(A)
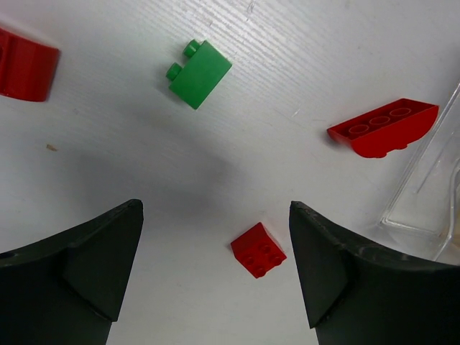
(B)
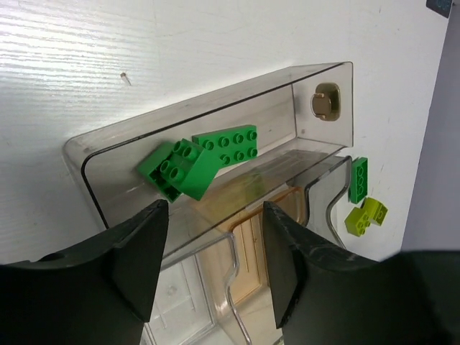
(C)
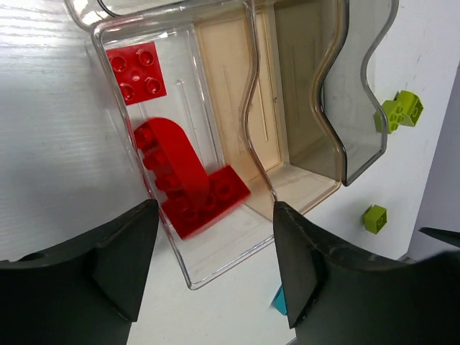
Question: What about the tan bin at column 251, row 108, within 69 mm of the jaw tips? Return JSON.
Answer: {"value": false}

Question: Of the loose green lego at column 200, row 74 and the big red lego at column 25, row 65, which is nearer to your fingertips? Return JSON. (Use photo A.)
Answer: {"value": "loose green lego"}

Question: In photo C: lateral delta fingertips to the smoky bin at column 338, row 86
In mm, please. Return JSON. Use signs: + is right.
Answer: {"right_mm": 122}

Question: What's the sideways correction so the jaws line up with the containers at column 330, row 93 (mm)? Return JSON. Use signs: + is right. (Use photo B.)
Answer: {"right_mm": 105}

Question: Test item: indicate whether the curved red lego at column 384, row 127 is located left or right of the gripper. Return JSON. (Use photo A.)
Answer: {"value": "right"}

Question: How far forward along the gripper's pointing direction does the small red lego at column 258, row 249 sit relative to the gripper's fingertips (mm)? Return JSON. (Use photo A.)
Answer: {"value_mm": 13}

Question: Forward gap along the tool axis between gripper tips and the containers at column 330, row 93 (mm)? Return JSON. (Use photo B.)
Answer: {"value_mm": 147}

